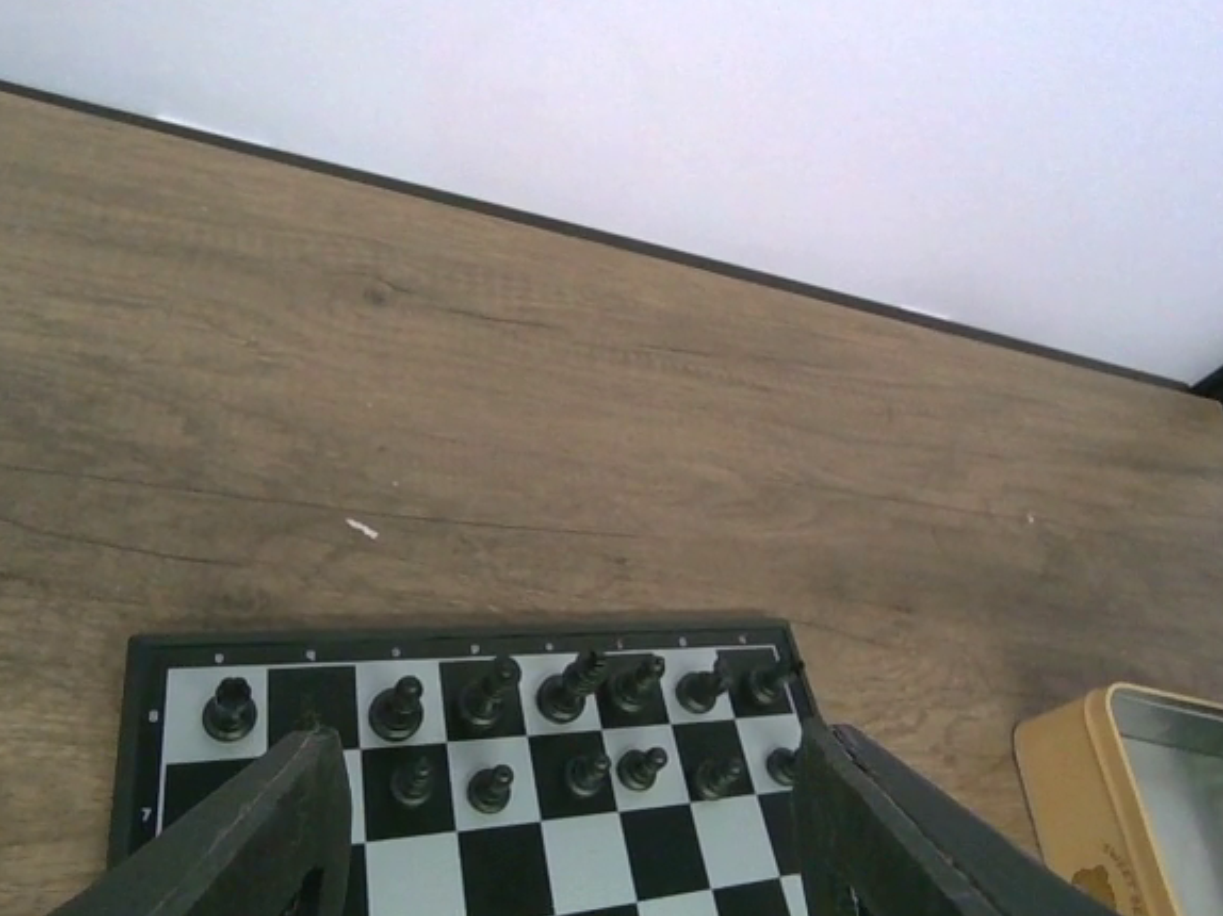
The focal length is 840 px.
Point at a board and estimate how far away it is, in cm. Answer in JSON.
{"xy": [661, 880], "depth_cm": 30.7}
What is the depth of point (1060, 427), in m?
0.613
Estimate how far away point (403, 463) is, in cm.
39.2
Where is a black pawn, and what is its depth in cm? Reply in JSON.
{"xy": [231, 712], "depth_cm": 27.3}
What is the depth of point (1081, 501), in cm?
56.9
